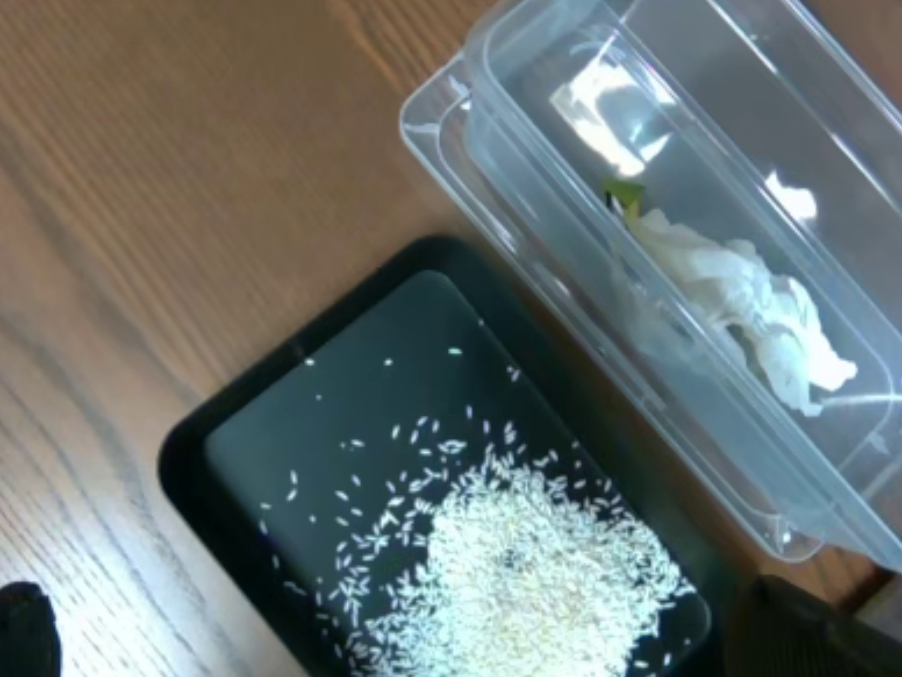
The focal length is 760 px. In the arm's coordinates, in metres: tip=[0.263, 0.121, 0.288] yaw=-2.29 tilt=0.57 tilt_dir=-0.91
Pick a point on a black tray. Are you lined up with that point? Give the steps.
Black tray: pixel (424, 347)
Going straight down, the gripper lands at: (314, 479)
Offset right in the picture: about 0.056 m
Offset up in the picture: about 0.069 m
Picture right, in the arm's axes = (cos(yaw), sin(yaw)) = (cos(-2.29), sin(-2.29)) = (-0.659, -0.752)
Picture up, in the arm's axes = (-sin(yaw), cos(yaw)) = (0.752, -0.659)
Move = offset right * picture right + offset up * picture up = 0.056 * (-0.659, -0.752) + 0.069 * (0.752, -0.659) = (0.015, -0.088) m
Target = tip + move = (0.263, 0.121) + (0.015, -0.088) = (0.278, 0.033) m
Distance to move = sqrt(0.015^2 + (-0.088)^2) = 0.089 m
Lined up (within 0.02 m)? 0.089 >= 0.02, so no
